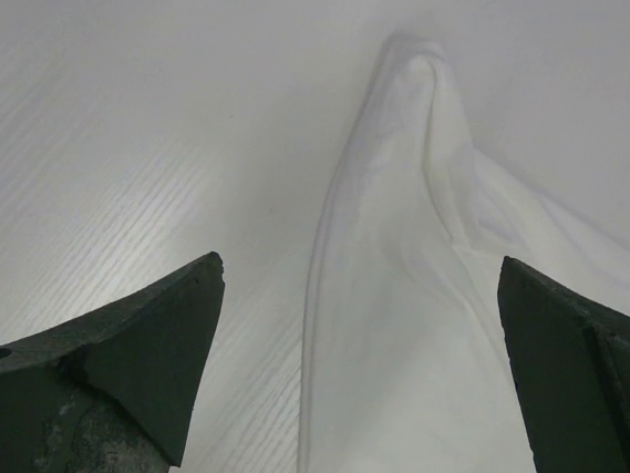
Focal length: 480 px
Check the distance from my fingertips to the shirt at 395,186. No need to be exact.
About 7 inches from the shirt at 395,186.
